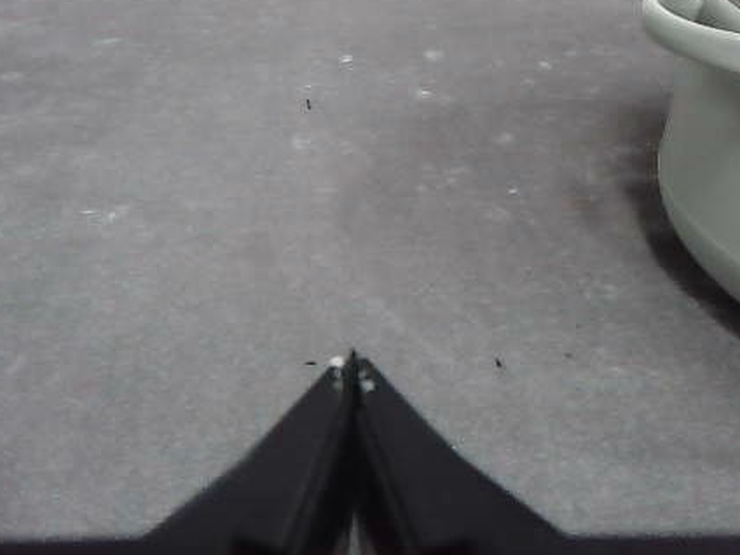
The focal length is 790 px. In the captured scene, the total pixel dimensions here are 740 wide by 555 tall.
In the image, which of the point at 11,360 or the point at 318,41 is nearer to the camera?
the point at 11,360

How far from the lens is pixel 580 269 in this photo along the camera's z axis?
0.359 meters

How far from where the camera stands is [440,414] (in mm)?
288

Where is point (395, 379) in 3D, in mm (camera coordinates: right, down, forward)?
(9, 38, 302)

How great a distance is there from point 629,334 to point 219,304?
16.9 cm

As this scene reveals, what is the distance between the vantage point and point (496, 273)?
14.04 inches

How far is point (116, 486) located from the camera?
26.2 centimetres

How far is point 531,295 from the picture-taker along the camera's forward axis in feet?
1.127

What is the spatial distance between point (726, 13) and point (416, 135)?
8.15 inches

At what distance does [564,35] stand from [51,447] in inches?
19.21

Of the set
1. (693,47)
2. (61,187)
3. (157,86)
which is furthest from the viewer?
(157,86)

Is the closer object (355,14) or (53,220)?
(53,220)

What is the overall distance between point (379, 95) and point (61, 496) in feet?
1.106

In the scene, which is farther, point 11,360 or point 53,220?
point 53,220

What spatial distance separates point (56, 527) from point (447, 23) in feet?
1.643

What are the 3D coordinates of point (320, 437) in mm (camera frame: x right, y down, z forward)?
(-6, 20, 102)

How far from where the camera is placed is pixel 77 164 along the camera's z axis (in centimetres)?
43.7

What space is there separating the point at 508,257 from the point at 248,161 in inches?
6.35

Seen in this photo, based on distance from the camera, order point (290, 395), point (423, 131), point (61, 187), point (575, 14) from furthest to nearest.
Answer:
point (575, 14) > point (423, 131) > point (61, 187) > point (290, 395)

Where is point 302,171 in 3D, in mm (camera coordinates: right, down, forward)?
(-37, -58, 431)

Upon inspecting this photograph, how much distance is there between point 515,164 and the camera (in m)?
0.440

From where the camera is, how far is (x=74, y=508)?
255 mm

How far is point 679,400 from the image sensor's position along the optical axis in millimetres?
294
